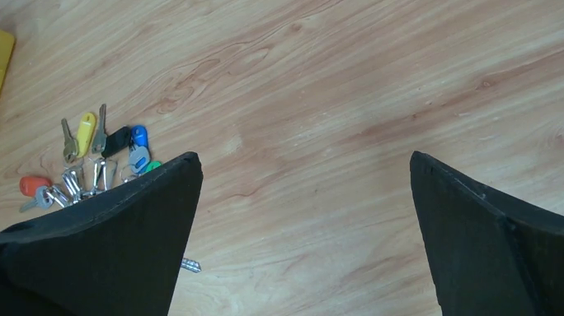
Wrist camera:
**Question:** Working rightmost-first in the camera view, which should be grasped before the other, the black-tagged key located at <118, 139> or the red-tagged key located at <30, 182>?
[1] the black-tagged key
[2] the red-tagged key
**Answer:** [1] the black-tagged key

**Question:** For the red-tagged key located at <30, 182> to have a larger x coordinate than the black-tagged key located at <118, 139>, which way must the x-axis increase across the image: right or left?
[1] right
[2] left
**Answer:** [2] left

